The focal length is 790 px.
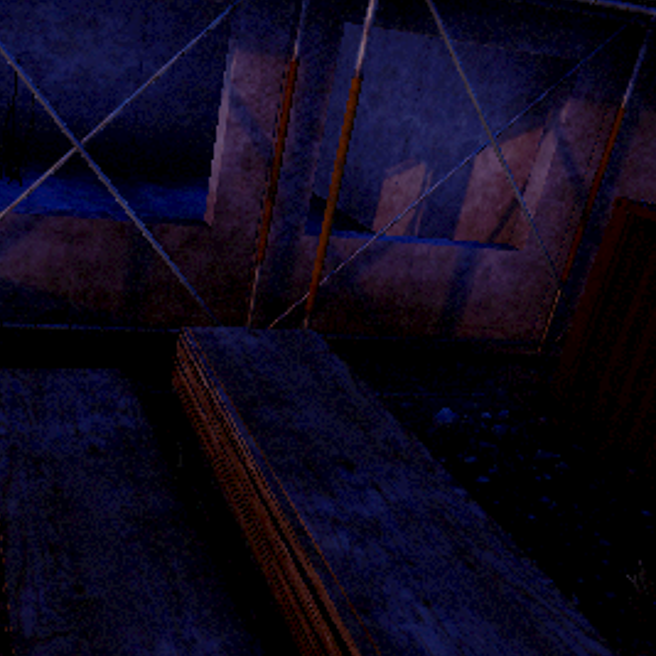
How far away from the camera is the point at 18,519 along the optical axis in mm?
4399

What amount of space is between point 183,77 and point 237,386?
11.4 m

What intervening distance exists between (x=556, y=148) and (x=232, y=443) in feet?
20.6

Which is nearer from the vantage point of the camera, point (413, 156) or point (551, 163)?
point (551, 163)

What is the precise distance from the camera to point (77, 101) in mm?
14887

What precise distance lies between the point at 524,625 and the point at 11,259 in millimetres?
6120

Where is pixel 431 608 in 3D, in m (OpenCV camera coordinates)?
(0.47, 1.35, 3.80)

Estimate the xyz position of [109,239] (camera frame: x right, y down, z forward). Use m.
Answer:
(-2.33, -0.91, 8.09)

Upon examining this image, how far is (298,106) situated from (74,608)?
5932 millimetres

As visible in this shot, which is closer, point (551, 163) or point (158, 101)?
point (551, 163)

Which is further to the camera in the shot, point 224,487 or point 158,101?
point 158,101

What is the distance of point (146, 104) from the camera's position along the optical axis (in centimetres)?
1543

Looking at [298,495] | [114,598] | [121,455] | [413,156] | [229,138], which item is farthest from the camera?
[413,156]

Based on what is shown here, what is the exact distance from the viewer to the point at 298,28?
25.6 feet

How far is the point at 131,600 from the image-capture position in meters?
4.00

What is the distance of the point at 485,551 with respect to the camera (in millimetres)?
4360

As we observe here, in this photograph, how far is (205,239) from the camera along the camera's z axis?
27.9 feet

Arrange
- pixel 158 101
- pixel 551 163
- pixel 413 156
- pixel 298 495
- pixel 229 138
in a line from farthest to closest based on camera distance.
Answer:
pixel 158 101
pixel 413 156
pixel 551 163
pixel 229 138
pixel 298 495

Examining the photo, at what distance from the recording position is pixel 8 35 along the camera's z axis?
13993 mm

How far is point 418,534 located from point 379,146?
11014 millimetres

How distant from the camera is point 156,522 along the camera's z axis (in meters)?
4.69

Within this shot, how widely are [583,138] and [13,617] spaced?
8.46 meters

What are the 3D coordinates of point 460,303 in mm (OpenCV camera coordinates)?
(1569, -267, 10148)
